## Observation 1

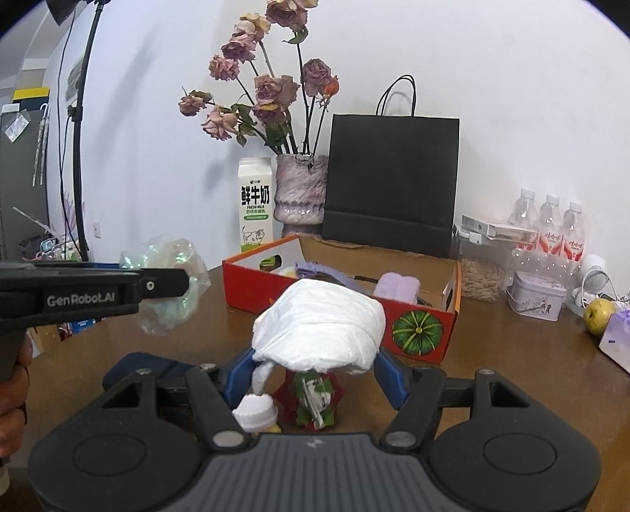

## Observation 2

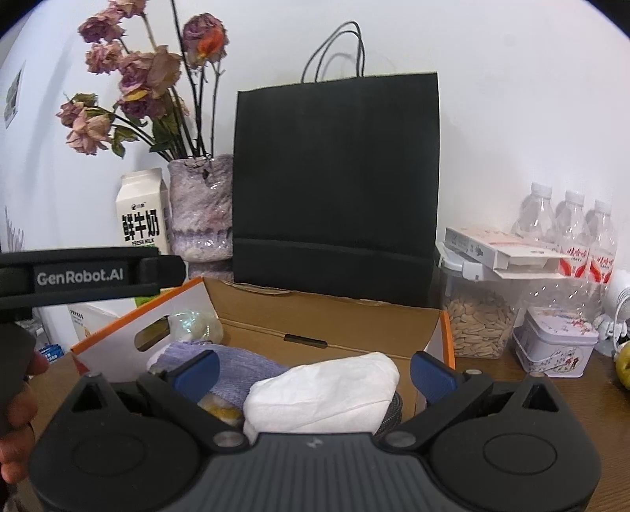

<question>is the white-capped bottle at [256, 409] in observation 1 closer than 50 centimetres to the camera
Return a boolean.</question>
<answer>true</answer>
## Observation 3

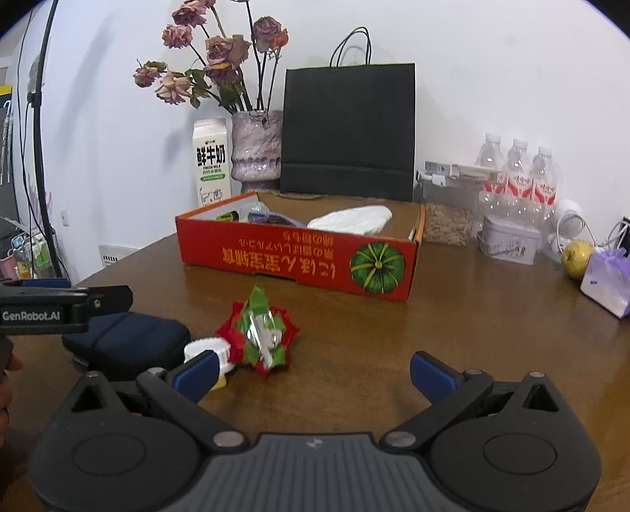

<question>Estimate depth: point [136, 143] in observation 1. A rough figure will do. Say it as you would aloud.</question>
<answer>ninety-two centimetres</answer>
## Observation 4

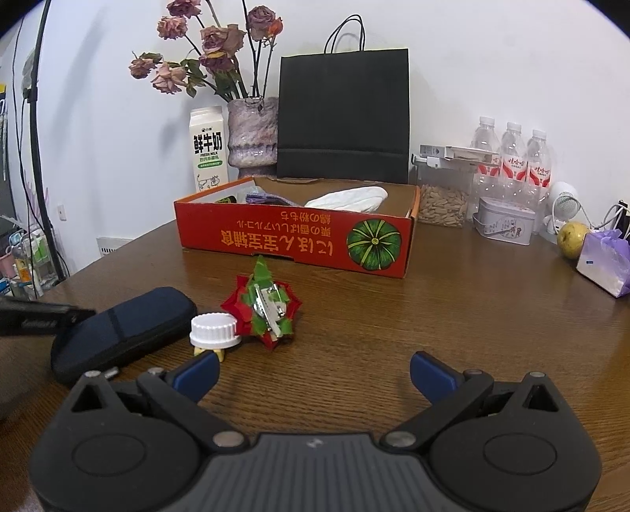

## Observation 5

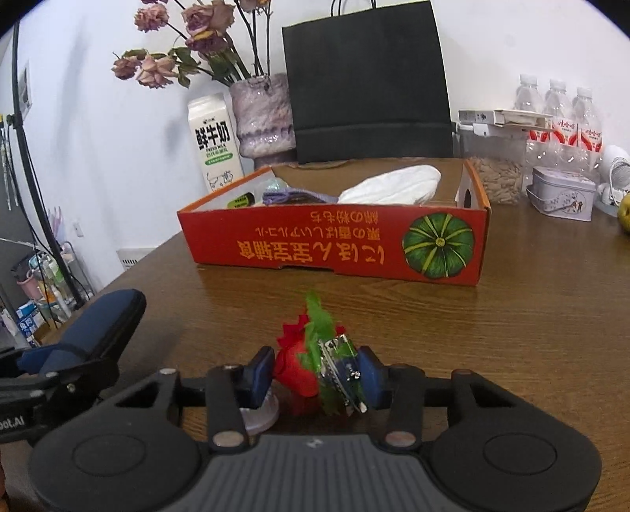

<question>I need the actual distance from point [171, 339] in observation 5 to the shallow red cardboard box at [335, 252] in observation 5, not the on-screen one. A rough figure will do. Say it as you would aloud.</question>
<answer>seventeen centimetres</answer>
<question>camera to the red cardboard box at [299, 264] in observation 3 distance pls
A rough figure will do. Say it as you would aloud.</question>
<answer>thirty-four centimetres</answer>
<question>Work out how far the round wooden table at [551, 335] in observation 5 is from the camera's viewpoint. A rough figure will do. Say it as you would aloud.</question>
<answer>sixteen centimetres</answer>
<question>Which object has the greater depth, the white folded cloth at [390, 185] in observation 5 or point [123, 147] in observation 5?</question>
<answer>point [123, 147] in observation 5</answer>
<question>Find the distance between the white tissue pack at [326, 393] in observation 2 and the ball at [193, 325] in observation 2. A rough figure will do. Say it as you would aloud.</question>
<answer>eighteen centimetres</answer>
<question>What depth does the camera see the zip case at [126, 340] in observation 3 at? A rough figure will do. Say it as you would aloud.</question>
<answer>twenty centimetres</answer>
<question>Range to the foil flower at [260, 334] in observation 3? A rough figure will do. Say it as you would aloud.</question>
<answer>twenty-one centimetres</answer>
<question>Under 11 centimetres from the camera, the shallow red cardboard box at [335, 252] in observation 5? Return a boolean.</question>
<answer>false</answer>
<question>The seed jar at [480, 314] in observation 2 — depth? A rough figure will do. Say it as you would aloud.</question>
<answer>thirty-one centimetres</answer>
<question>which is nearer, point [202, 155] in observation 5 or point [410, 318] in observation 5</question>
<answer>point [410, 318] in observation 5</answer>
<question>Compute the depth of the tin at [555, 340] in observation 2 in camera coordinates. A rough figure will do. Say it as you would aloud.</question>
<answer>twenty-five centimetres</answer>
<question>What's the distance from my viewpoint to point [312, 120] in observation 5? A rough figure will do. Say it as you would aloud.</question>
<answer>forty-three centimetres</answer>
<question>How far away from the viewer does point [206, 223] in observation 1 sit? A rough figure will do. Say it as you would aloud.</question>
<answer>eighty-eight centimetres</answer>
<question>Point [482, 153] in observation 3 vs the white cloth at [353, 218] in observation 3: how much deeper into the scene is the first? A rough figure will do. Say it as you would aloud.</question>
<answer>thirteen centimetres</answer>
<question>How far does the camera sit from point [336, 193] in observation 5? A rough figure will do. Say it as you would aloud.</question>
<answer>forty-seven centimetres</answer>
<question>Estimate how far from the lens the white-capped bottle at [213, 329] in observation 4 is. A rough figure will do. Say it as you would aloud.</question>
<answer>twenty centimetres</answer>
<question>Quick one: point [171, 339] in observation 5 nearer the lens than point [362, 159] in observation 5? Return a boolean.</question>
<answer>true</answer>
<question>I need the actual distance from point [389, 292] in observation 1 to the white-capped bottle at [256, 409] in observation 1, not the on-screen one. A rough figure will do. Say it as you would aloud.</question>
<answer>twenty-two centimetres</answer>
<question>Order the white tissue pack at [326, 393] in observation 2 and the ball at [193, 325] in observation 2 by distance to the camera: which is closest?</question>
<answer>the white tissue pack</answer>
